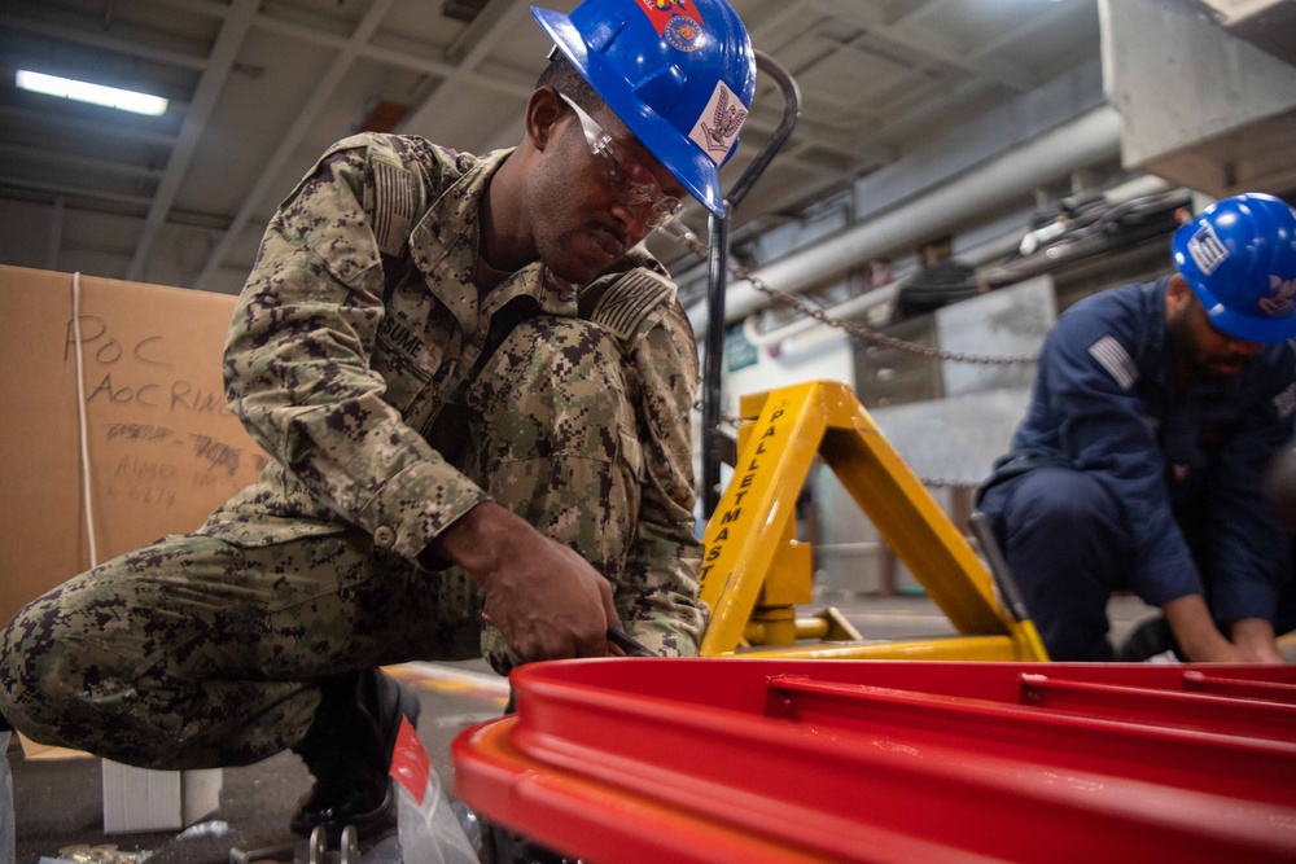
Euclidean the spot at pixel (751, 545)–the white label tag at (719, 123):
2.1 feet
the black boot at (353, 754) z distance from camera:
4.4 feet
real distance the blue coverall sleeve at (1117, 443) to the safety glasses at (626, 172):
3.2 feet
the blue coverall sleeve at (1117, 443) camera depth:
5.8 feet
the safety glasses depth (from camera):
4.1 feet
